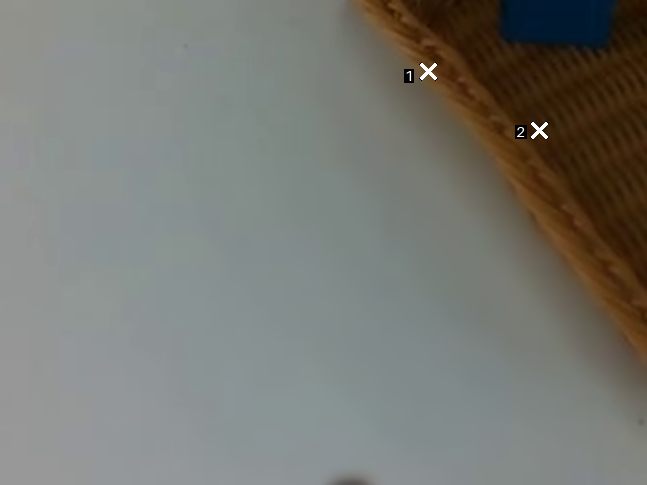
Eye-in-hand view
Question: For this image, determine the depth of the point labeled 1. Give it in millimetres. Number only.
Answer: 474

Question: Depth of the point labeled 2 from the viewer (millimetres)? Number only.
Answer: 512

